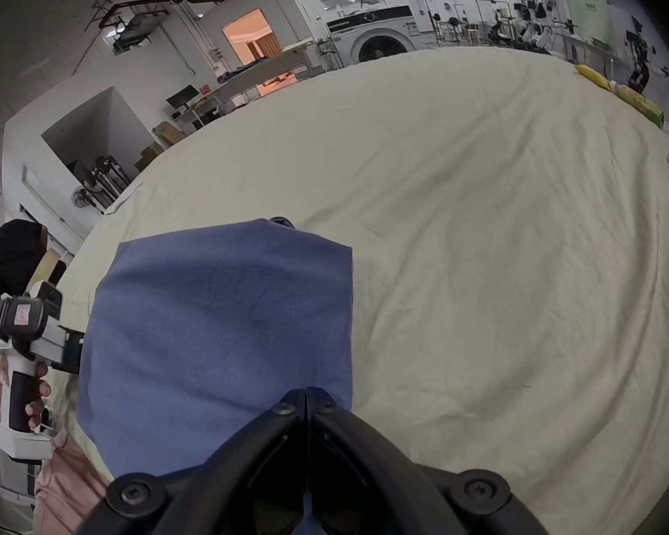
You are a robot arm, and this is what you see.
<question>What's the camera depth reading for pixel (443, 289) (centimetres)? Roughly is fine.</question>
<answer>12 cm</answer>
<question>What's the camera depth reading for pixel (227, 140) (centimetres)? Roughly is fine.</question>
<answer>46 cm</answer>
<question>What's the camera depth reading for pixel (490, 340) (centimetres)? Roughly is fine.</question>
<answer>10 cm</answer>
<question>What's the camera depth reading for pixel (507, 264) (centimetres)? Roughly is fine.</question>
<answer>11 cm</answer>
